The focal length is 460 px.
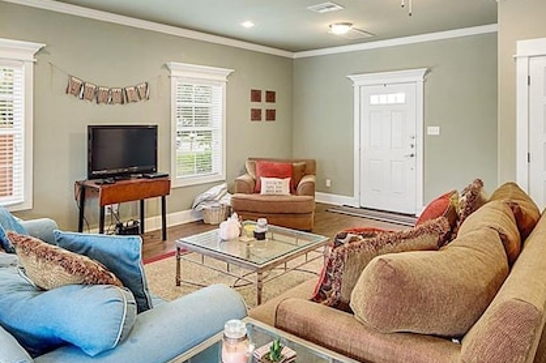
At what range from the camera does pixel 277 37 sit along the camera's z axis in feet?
21.6

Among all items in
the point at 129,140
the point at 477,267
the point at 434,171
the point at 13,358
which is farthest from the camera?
the point at 434,171

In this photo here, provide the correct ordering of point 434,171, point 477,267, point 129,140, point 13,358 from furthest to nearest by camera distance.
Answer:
1. point 434,171
2. point 129,140
3. point 477,267
4. point 13,358

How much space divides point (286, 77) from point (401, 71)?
77.6 inches

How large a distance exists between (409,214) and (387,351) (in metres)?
5.80

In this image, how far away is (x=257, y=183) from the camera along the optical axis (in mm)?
6257

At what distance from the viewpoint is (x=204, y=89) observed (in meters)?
6.51

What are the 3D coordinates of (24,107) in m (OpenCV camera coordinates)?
(-2.49, -0.74, 4.46)

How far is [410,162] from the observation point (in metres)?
7.00

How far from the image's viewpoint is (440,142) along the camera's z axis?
6.71 m

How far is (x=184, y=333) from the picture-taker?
5.51 ft

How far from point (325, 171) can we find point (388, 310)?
21.6 feet

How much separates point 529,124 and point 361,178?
10.9ft

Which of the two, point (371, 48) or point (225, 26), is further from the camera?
point (371, 48)

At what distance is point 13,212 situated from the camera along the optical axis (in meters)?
4.49

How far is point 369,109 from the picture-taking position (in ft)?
24.2

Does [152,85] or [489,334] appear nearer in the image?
[489,334]

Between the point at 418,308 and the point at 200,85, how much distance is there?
18.0 ft

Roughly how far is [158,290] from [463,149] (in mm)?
4747

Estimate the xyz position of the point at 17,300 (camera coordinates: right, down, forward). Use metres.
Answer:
(-0.88, 0.41, 1.53)

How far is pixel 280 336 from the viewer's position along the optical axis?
67.3 inches

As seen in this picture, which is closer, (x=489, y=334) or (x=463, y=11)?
(x=489, y=334)

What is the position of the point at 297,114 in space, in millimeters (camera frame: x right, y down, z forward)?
(414, -1186, 8174)
